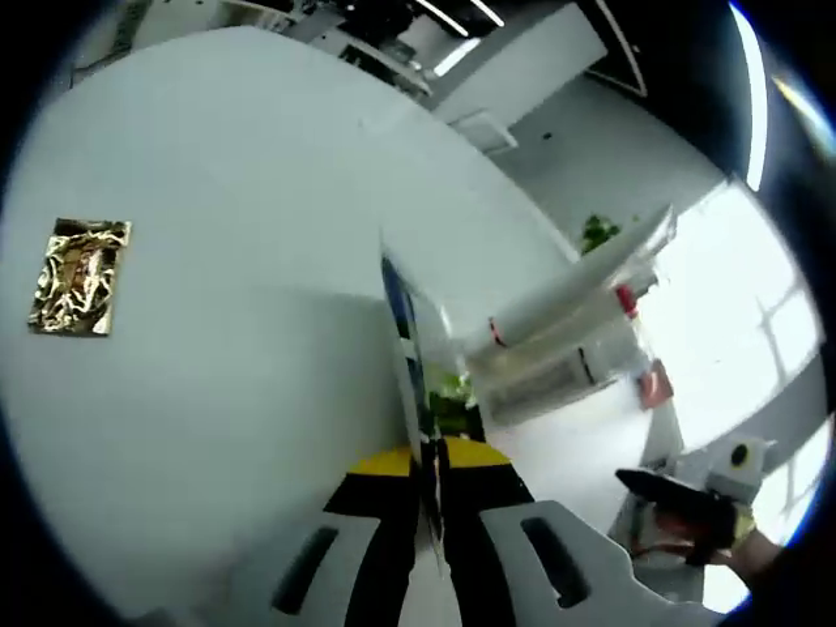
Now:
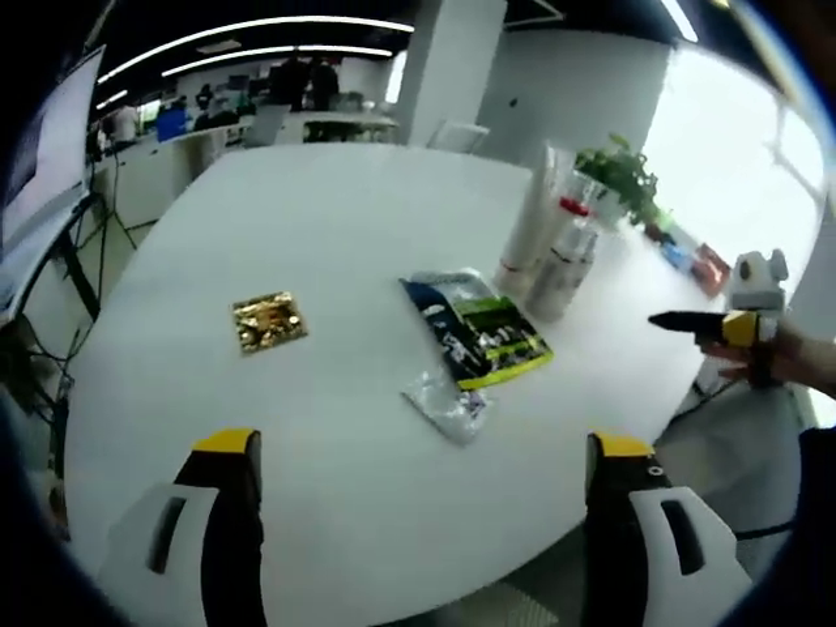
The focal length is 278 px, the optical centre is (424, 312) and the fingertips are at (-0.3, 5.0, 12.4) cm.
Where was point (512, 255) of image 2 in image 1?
[511, 324]
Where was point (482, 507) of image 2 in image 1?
out of view
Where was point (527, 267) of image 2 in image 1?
[520, 345]
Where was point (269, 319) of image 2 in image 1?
[75, 273]
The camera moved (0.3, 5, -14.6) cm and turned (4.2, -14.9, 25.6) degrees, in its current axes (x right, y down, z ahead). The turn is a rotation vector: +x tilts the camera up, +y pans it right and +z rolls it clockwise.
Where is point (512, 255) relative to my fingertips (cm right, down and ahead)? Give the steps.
In image 1: (511, 324)
Lens distortion: small
With the camera's turn undone = (511, 324) rotated by (-4.2, 14.9, -25.6) degrees = (598, 286)
Parallax in x = 598 - 512 = 86 px
Pixels from centre = 598 - 424 = 174 px
Depth = (focal length · move right - pixels from centre · move ahead) / parallax = (278 · 0.3 - 174 · (-14.6)) / 86 = (83.4 - (-2540.4)) / 86 = 2623.8 / 86 = 30.5 cm
Right of the camera ≈ 10.2 cm
Down from the camera ≈ -6.6 cm
From the fingertips = (right, down, depth) - fingertips = (10.2, -6.6, 30.5) - (-0.3, 5.0, 12.4) = (10.5, -11.6, 18.1) cm
Would closing now pinch that exact spot? no
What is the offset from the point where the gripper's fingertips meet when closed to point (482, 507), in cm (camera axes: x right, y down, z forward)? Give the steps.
In image 1: out of view, so can't triangulate
Depth ≈ 15.2 cm
Right of the camera ≈ 4.0 cm
Down from the camera ≈ 13.3 cm
From the fingertips = (right, down, depth) - fingertips = (4.0, 13.3, 15.2) - (-0.3, 5.0, 12.4) = (4.3, 8.3, 2.8) cm
Would closing now pinch that exact spot? no
